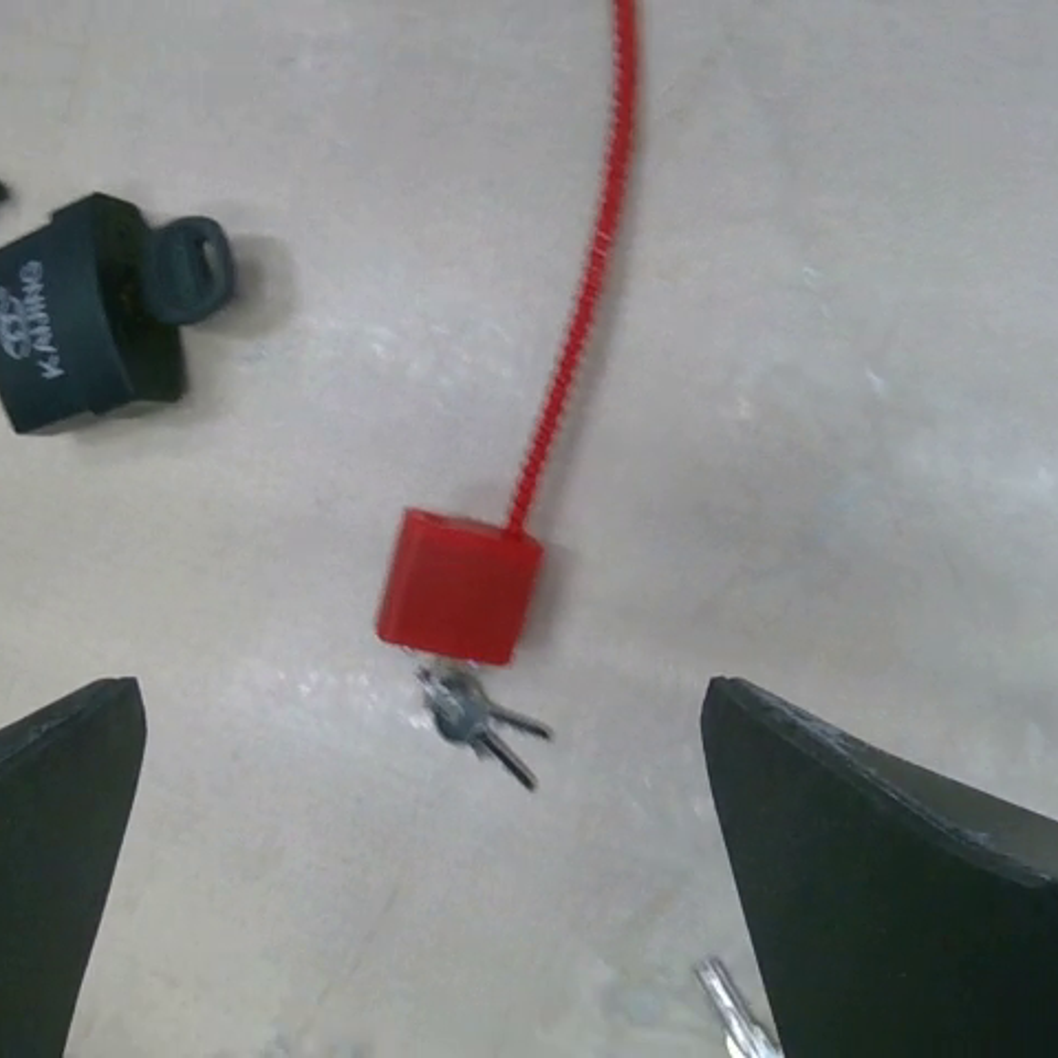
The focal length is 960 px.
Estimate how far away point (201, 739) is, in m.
0.278
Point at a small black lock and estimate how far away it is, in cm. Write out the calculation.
Position in the image: (84, 298)
Endpoints: (25, 434), (77, 201)
Apparent size = √((77 − 25)² + (434 − 201)²) = 239 px
True size ≈ 6.4 cm
Distance from the camera = focal length × true size ÷ apparent size = 960 × 6.4 ÷ 239 = 25.7 cm
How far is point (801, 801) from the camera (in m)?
0.105
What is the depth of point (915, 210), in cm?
20.0
